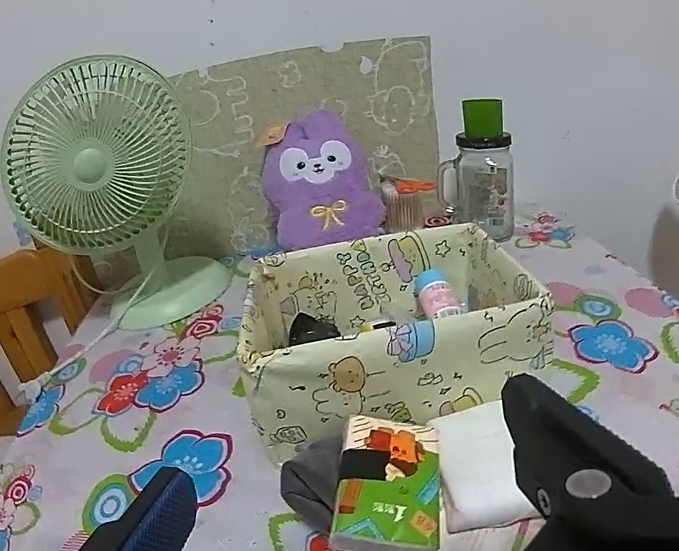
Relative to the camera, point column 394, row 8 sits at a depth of 0.60 m.
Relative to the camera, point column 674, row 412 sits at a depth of 0.28 m.
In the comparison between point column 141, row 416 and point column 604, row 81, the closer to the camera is point column 141, row 416.
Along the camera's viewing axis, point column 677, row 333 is 0.36 m out.
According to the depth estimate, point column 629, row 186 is 0.75 m from the camera.
